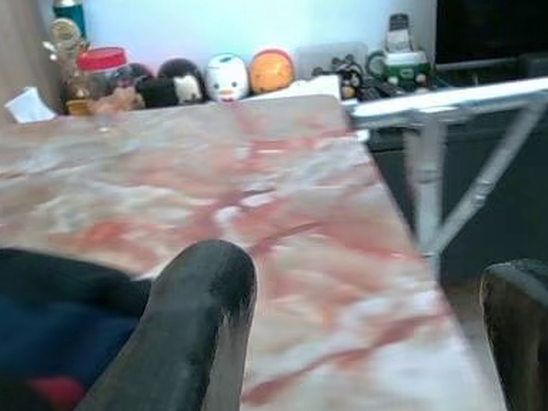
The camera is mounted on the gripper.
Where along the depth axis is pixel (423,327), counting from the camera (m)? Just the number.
0.33

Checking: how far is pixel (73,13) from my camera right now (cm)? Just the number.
127

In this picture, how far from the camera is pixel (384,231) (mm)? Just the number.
439

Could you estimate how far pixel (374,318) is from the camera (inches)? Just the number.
14

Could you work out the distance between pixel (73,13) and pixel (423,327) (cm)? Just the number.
116

